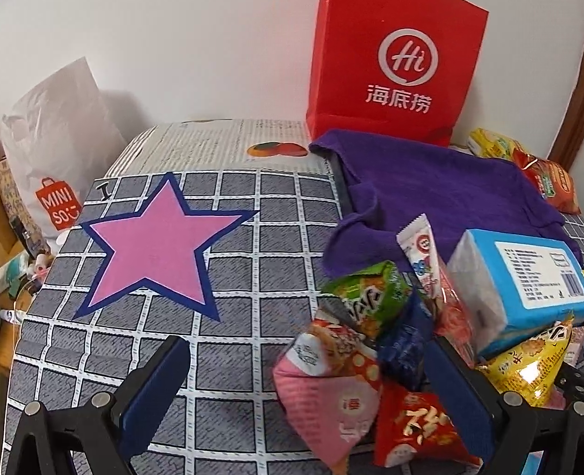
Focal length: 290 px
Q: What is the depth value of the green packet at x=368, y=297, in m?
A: 0.163
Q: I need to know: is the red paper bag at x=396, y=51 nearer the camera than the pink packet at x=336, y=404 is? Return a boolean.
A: False
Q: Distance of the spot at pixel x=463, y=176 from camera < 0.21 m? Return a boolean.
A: False
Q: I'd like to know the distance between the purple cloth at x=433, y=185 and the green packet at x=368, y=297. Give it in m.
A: 0.248
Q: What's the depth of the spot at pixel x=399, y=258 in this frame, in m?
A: 0.217
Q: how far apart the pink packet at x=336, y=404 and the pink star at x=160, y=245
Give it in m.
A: 0.194
